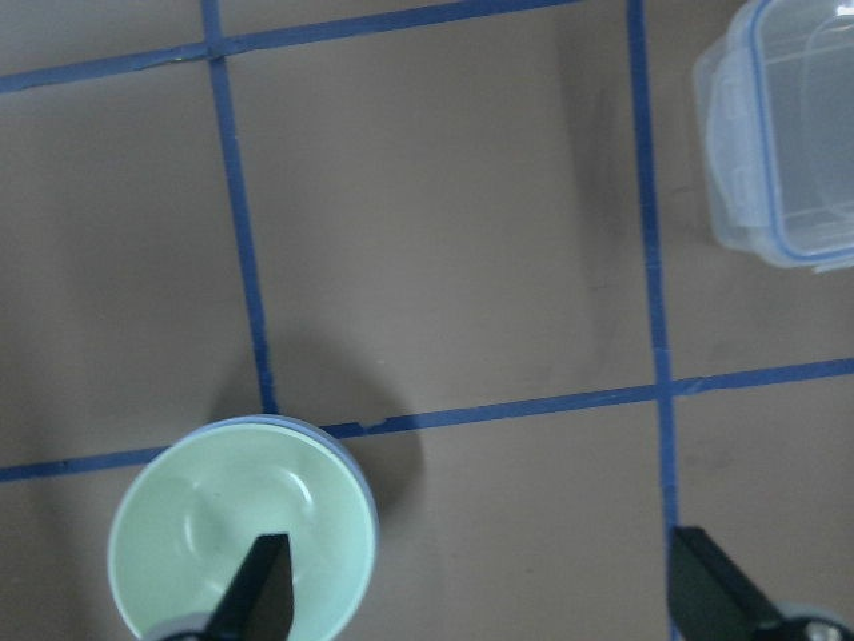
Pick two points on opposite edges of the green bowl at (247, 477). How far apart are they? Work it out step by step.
Actual span ≈ 14.1 cm
Opposite edges: (113, 525), (377, 529)
Span in pixels = √((377 - 113)² + (529 - 525)²) = 264 px
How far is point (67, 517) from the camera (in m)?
0.41
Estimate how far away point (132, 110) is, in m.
0.37
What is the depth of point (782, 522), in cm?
39.7
